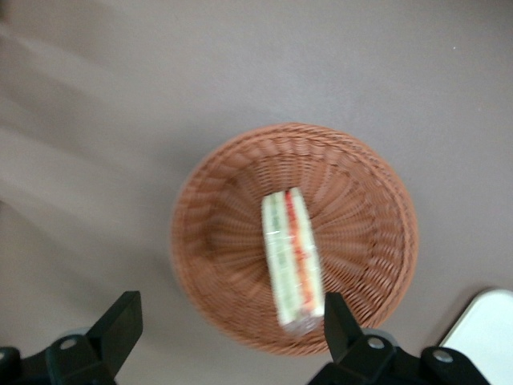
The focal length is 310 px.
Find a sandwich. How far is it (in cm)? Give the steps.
Position in the image: (293, 256)
Edge pixels: (281, 191), (305, 333)
Size in the image = sqrt((305 - 281)^2 + (333 - 191)^2) = 144 px
Real size ≈ 16.0 cm
Depth = focal length * real size / size in the image = 310 * 16.0 / 144 = 34.4 cm
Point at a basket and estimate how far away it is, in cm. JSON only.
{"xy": [216, 240], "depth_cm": 42.1}
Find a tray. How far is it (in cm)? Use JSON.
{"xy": [490, 330], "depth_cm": 42.9}
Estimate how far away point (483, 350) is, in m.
0.435
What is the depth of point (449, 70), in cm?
36.8
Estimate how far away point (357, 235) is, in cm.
40.5
